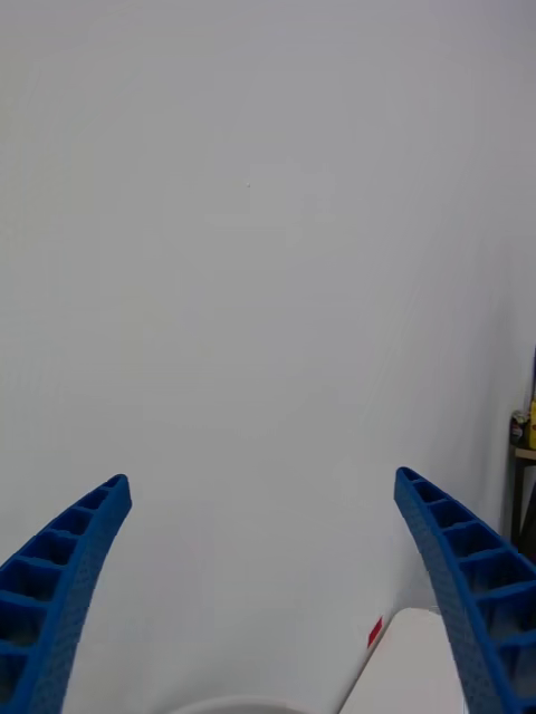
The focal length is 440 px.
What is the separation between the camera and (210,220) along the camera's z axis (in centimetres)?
25.8

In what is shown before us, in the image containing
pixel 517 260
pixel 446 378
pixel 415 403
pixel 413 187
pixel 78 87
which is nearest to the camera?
pixel 78 87

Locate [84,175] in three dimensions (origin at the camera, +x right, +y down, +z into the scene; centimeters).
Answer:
(-8.3, -8.3, 19.8)

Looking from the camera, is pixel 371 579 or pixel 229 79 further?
pixel 371 579

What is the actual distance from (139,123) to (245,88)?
0.296ft

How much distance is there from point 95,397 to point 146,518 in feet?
0.249

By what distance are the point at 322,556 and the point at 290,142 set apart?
347 millimetres

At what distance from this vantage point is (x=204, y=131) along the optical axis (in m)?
0.251

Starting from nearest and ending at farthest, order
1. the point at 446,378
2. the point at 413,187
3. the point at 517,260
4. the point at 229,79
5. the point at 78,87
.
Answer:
1. the point at 78,87
2. the point at 229,79
3. the point at 413,187
4. the point at 446,378
5. the point at 517,260

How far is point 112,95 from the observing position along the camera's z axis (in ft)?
0.677

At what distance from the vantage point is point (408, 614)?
2.010 feet

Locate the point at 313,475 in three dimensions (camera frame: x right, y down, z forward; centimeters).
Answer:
(3.9, 9.8, 36.8)

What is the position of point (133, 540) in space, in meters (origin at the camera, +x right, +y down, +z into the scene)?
(-0.070, 0.096, 0.231)

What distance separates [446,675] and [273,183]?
58.6cm

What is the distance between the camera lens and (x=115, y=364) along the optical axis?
0.215 meters

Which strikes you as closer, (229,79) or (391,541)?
(229,79)

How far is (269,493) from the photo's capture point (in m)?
0.322

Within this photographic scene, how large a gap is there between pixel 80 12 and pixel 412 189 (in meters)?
0.373

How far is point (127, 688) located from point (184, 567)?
6.6 cm

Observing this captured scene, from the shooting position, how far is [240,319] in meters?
0.284

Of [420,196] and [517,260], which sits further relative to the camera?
[517,260]

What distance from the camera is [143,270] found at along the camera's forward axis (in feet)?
0.734

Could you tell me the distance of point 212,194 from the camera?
0.848 feet
